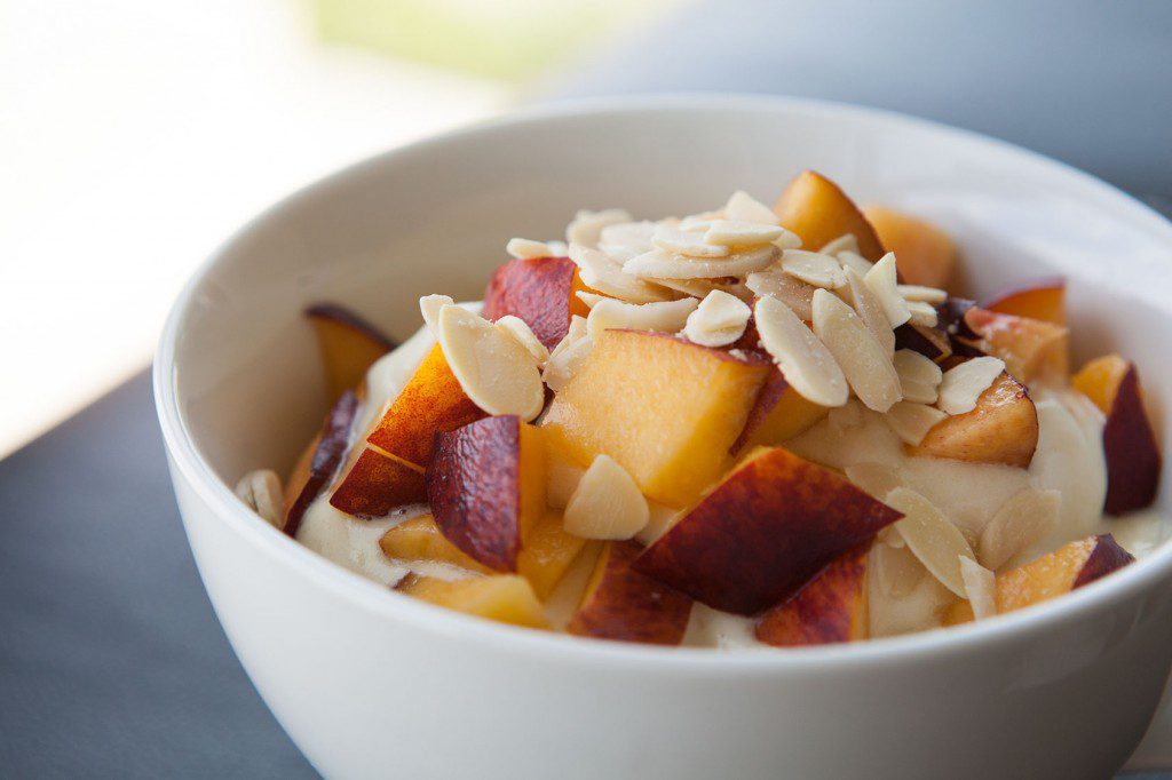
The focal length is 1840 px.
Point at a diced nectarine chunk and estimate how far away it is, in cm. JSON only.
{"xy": [655, 410], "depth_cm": 22.1}
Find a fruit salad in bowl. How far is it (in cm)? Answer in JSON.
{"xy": [729, 438], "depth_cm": 22.2}
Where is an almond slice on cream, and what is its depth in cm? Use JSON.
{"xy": [856, 351], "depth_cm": 23.3}
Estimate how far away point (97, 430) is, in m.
0.297
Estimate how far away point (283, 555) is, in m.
0.197
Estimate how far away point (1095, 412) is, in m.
0.265
